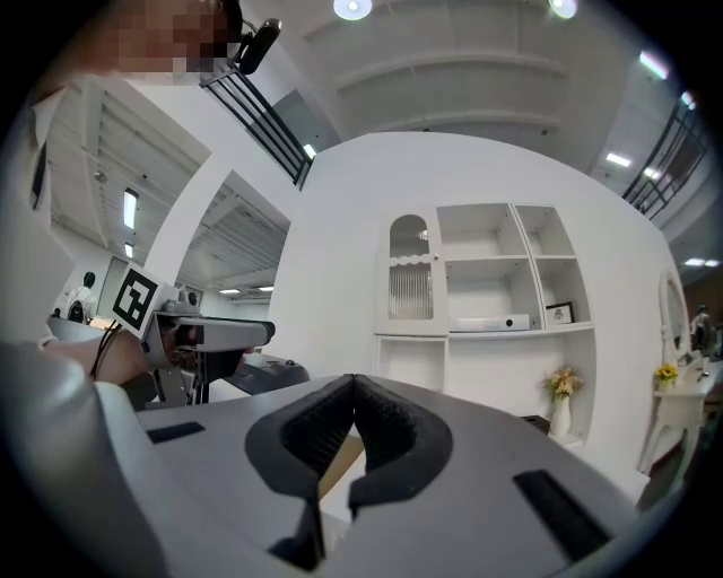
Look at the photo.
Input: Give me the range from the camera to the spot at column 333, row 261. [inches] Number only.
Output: 48
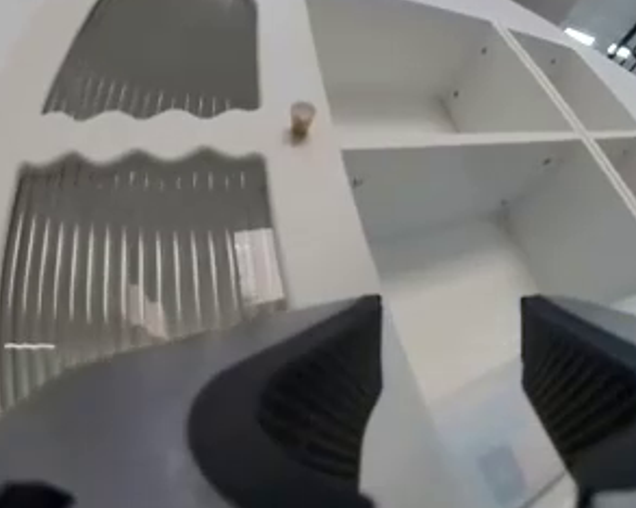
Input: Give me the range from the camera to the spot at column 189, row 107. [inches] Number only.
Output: 10
